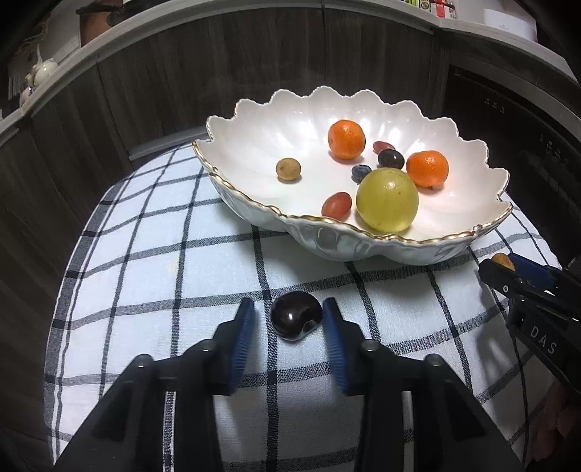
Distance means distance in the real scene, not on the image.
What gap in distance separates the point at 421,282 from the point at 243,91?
566 mm

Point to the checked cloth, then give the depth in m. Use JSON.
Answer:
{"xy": [152, 276], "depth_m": 0.149}

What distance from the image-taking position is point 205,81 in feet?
1.350

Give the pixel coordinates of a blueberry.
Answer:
(361,173)

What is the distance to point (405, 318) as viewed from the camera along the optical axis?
4.81 inches

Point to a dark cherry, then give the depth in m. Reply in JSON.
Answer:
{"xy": [296, 315], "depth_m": 0.110}

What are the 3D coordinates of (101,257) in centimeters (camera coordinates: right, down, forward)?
(-18.2, 1.0, 16.1)

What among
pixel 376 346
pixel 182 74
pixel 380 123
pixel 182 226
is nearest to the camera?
pixel 376 346

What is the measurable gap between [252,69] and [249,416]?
61.9 centimetres

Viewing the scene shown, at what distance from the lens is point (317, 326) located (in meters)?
0.123

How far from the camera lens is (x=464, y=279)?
5.24 inches

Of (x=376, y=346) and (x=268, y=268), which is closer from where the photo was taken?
(x=376, y=346)

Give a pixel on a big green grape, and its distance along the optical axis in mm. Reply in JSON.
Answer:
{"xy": [387, 200], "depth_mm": 134}

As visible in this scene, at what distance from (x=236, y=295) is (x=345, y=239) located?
3.28 inches

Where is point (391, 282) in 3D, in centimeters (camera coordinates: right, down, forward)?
(7.1, 2.4, 13.9)

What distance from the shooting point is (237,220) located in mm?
182

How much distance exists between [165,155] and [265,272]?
275 mm

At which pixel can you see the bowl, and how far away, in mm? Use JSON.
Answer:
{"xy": [254, 214], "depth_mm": 117}

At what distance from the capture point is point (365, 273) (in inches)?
5.71

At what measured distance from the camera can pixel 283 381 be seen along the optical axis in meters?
0.105

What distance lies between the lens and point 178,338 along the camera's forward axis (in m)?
0.120

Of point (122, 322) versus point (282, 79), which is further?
point (282, 79)

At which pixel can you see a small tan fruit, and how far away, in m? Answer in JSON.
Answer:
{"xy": [288, 169], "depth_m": 0.193}
